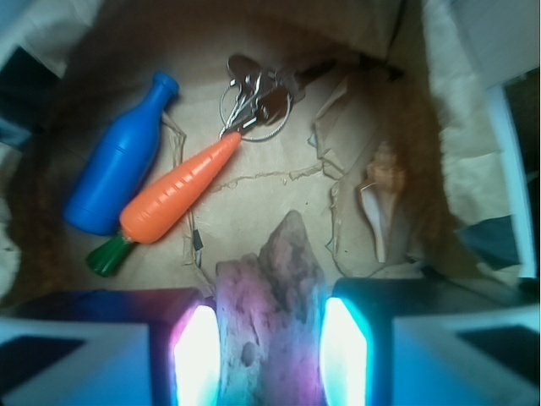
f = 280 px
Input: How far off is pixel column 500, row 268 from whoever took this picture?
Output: Pixel column 500, row 268 sits about 10.7cm away.
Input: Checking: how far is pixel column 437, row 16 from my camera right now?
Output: Roughly 10.7cm from the viewpoint.
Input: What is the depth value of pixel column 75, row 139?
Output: 19.0cm or so.
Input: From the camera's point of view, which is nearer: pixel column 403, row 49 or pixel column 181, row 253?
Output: Pixel column 403, row 49 is nearer.
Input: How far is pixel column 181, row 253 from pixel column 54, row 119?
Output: It's about 12.9cm.
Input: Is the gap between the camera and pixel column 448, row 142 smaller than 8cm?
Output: no
